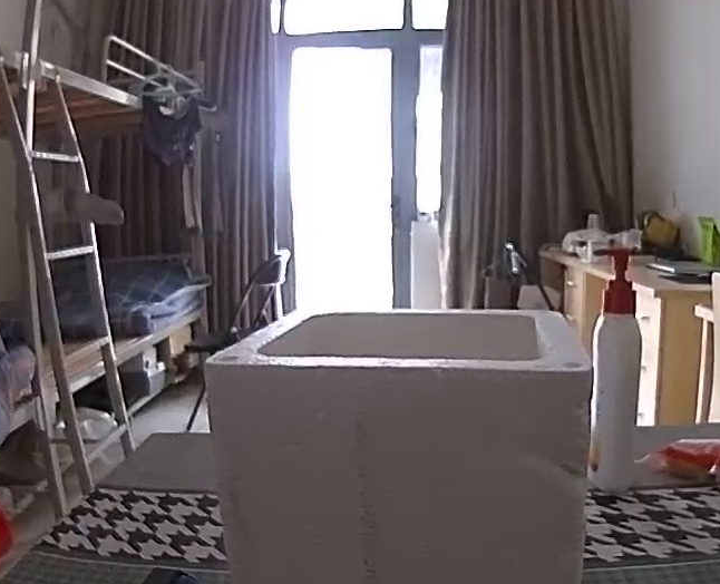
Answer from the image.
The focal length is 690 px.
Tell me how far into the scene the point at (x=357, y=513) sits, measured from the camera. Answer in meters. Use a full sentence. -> The scene depth at the point at (x=357, y=513) is 0.31 metres.
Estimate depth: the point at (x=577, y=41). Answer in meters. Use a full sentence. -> Measured from the camera, the point at (x=577, y=41) is 3.80 metres away.
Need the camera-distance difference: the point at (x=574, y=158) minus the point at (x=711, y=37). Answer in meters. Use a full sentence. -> Compared with the point at (x=711, y=37), the point at (x=574, y=158) is farther from the lens by 1.26 metres.
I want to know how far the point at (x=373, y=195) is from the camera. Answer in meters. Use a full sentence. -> In this image, the depth of the point at (x=373, y=195) is roughly 4.18 metres.
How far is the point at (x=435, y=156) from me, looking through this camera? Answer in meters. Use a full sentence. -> The z-distance from the camera to the point at (x=435, y=156) is 4.11 metres.
